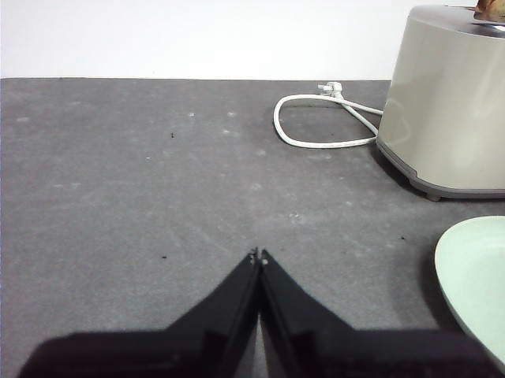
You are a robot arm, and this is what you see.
1. Give the lateral move that would center the gripper on the toaster.
Right 0.181 m.
2. gap between jaw tips and the mint-green plate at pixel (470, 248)?
0.262 m.
3. how far forward must the claw go to be level with the toaster
0.237 m.
